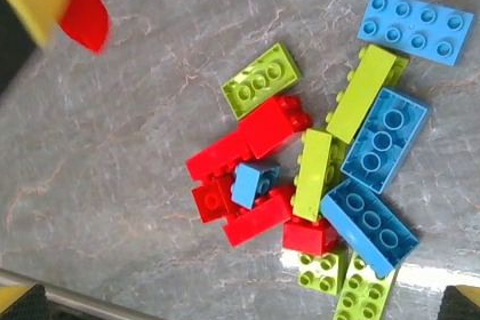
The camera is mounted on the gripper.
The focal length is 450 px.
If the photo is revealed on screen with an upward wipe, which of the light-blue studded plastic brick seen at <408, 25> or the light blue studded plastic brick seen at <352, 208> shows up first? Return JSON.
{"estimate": "the light blue studded plastic brick"}
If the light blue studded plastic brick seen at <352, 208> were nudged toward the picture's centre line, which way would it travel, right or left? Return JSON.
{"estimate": "left"}
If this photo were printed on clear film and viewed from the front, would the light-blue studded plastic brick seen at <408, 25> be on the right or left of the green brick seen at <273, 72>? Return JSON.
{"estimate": "right"}
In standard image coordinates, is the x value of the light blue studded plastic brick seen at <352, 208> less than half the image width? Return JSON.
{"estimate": "no"}
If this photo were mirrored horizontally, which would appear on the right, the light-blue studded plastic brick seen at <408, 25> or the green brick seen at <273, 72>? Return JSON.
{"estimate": "the green brick"}
